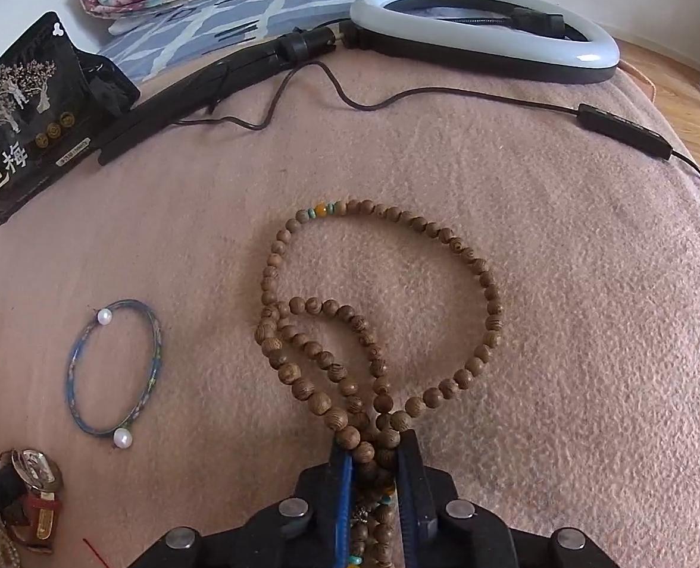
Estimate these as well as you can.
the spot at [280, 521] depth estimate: 6.7cm
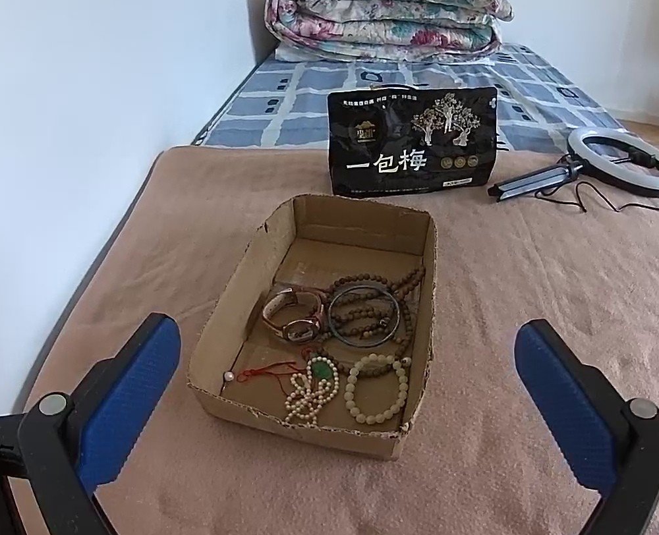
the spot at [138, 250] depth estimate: 47.6cm
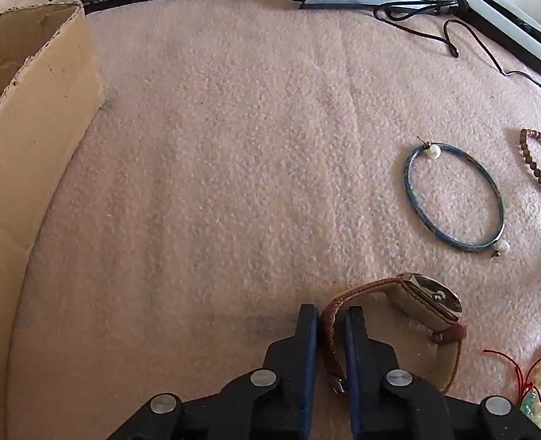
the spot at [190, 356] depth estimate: 11.2cm
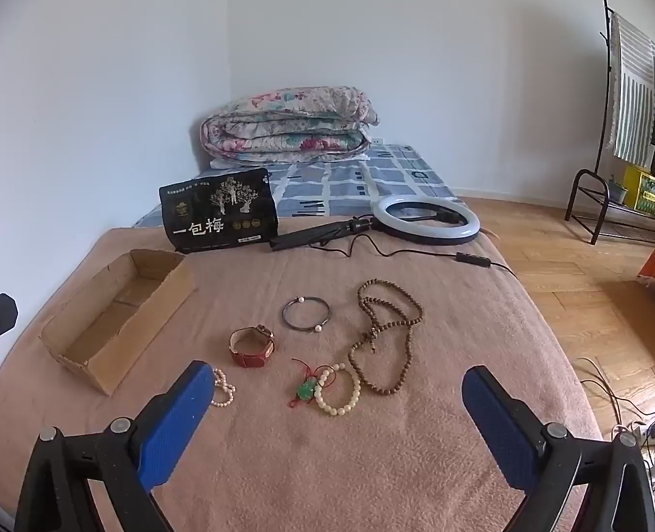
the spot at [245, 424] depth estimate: 27.7cm
